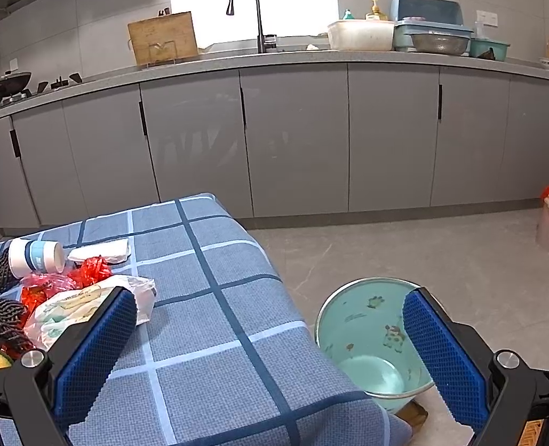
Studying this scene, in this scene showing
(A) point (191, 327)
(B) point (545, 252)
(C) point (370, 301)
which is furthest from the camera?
(B) point (545, 252)

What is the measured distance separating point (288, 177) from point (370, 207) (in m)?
0.404

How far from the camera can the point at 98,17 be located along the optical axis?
1.531 metres

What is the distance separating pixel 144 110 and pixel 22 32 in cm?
151.8

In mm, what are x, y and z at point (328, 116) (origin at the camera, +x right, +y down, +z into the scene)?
(220, -429, 1277)

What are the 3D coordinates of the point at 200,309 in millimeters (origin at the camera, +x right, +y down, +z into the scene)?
(-92, 110, 400)

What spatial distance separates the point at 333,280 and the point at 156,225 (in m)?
0.781

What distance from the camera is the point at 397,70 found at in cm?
117.1

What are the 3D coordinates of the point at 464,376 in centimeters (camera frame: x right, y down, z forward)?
(5.1, 4.2, 7.0)

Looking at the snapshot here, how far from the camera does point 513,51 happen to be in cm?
153.2

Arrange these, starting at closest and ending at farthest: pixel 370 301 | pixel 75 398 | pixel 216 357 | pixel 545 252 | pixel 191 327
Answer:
pixel 75 398, pixel 216 357, pixel 191 327, pixel 370 301, pixel 545 252

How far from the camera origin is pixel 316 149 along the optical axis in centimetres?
134.7

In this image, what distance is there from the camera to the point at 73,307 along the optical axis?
31.6 centimetres

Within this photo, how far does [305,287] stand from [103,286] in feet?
3.017

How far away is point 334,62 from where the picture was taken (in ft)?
3.834

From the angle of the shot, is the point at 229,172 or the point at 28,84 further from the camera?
the point at 28,84

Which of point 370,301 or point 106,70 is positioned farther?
point 106,70

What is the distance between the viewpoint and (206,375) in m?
0.304

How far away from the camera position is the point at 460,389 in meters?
0.071

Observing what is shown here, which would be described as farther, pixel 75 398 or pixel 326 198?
pixel 326 198

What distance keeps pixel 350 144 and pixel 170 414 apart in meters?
1.256

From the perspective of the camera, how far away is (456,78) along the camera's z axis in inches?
45.79

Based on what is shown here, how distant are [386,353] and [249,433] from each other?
0.455 meters
